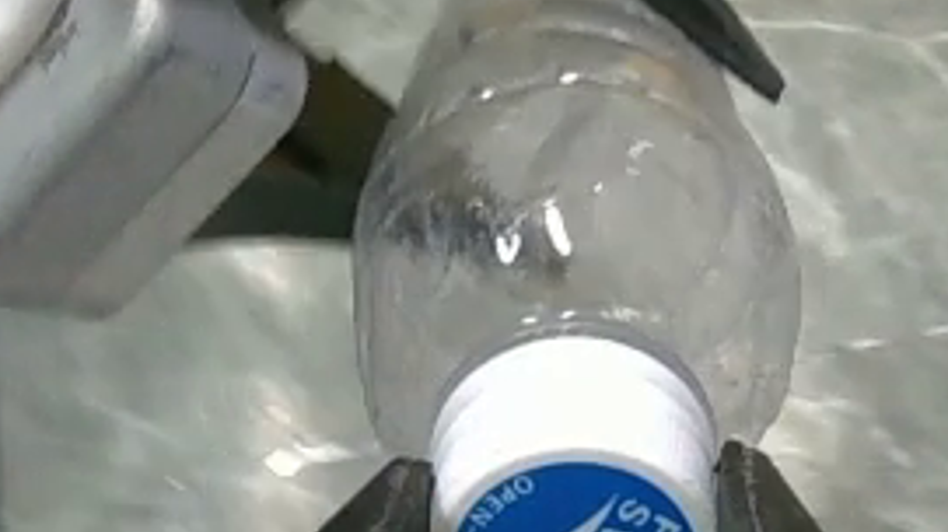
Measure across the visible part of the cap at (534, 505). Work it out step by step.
Actual size ≈ 2.7 cm
Edges: (435, 505), (711, 505)
Size in the image = 711 − 435 = 276 px
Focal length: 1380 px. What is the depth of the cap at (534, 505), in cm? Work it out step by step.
Distance = focal length × actual size ÷ size in the image = 1380 × 2.7 ÷ 276 = 13.5 cm
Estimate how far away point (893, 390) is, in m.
0.47
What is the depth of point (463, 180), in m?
0.18
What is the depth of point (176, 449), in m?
0.48
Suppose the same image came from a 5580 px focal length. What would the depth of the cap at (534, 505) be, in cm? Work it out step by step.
Distance = focal length × actual size ÷ size in the image = 5580 × 2.7 ÷ 276 = 54.6 cm
